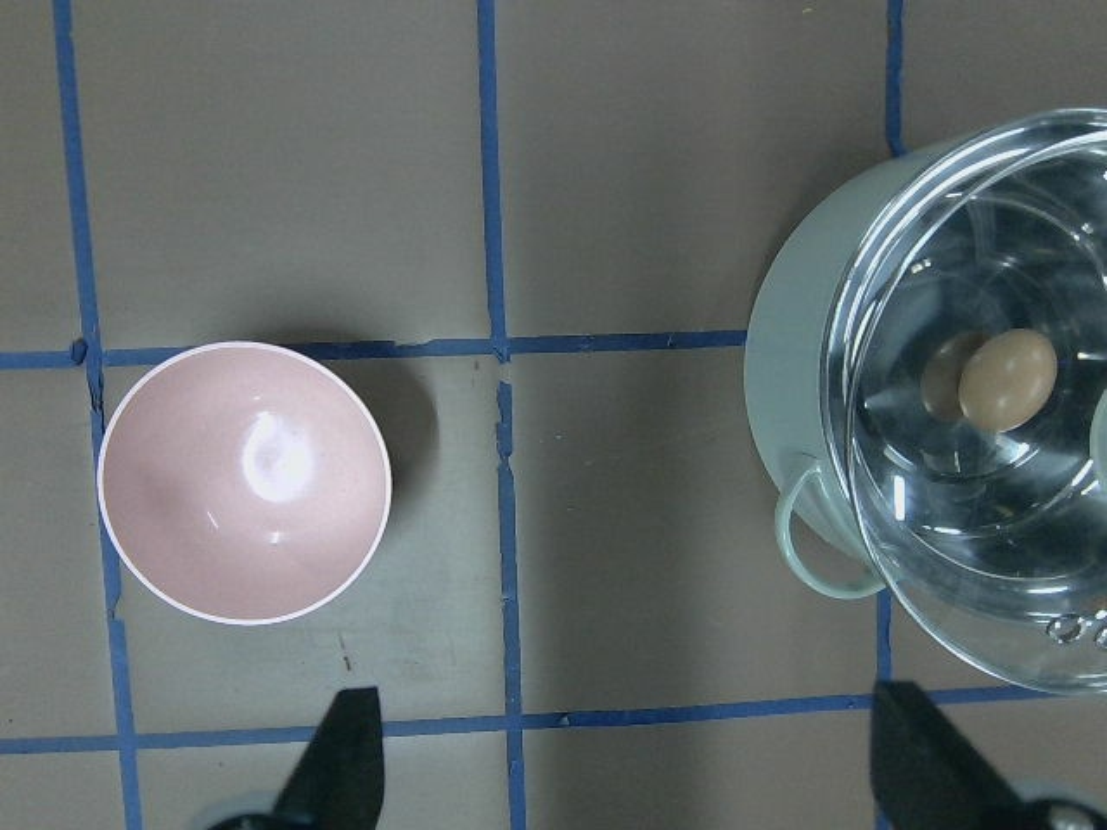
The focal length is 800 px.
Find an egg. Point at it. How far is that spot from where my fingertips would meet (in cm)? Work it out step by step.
Where the fingertips would meet: pixel (620, 704), depth: about 16.0 cm
Egg: pixel (1009, 376), depth: about 42.0 cm
Forward = object depth - fingertip depth = 42.0 - 16.0 = 26.0 cm
Right of the fingertips: about 22.4 cm
Down from the fingertips: about -7.8 cm
Total distance = sqrt(forward^2 + right^2 + down^2) = sqrt(26.0^2 + 22.4^2 + (-7.8)^2) = 35.2 cm
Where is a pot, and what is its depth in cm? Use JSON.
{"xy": [927, 338], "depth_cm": 46.0}
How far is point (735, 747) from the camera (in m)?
0.516
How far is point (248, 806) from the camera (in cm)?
50.4
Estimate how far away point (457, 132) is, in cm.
46.9
